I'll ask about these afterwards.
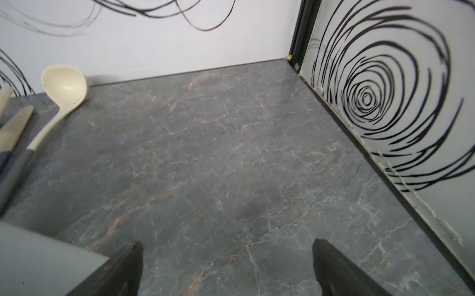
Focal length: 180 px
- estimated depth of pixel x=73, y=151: 25.6 cm
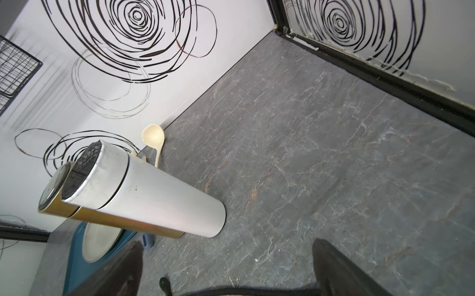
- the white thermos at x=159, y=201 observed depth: 20.3 cm
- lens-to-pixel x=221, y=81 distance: 53.1 cm
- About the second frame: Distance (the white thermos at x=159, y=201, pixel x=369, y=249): 24.8 cm
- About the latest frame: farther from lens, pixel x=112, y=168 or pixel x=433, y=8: pixel x=433, y=8
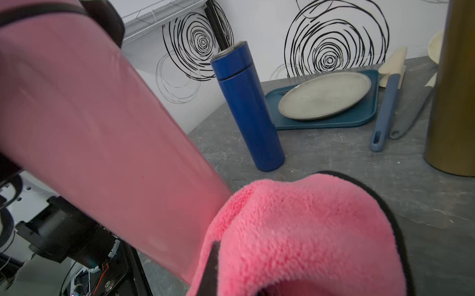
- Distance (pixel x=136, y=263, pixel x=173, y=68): 64.7 cm
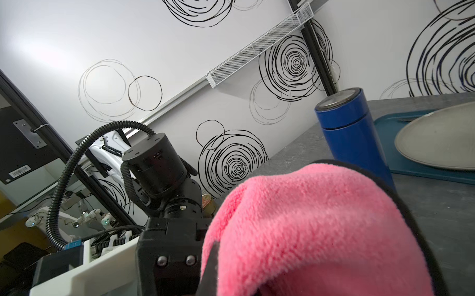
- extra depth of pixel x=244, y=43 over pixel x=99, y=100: 11.7 cm
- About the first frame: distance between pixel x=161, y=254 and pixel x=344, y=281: 17.4 cm
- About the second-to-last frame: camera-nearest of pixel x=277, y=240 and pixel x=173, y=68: pixel x=277, y=240
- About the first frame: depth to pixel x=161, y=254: 18.1 cm
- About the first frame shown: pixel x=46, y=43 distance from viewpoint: 32.1 cm
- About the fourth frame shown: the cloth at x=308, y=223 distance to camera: 6.7 cm
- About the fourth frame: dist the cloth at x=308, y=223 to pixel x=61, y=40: 84.6 cm
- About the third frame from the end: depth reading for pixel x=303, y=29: 48.9 cm
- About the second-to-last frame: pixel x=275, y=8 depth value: 63.2 cm
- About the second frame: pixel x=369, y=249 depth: 20.7 cm
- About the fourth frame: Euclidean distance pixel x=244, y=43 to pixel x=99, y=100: 58.4 cm
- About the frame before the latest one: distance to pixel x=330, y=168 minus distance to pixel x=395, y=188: 6.4 cm
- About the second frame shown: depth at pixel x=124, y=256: 7.4 cm
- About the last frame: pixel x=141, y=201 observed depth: 23.0 cm
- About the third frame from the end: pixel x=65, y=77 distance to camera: 43.9 cm
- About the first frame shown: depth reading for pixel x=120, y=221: 19.9 cm
